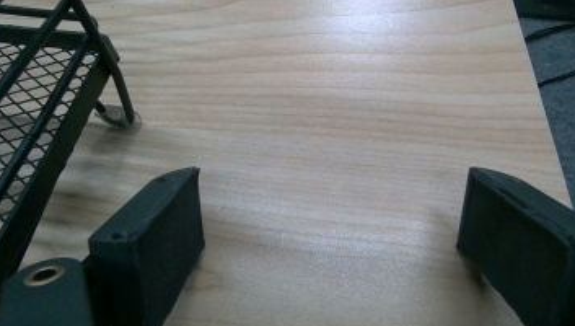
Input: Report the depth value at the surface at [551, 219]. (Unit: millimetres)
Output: 69
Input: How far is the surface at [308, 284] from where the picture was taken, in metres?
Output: 0.129
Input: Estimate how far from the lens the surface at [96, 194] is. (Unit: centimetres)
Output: 15.2
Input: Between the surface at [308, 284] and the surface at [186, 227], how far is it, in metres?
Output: 0.057
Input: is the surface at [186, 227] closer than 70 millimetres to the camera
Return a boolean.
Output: False
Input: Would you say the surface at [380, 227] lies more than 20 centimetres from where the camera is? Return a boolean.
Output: False
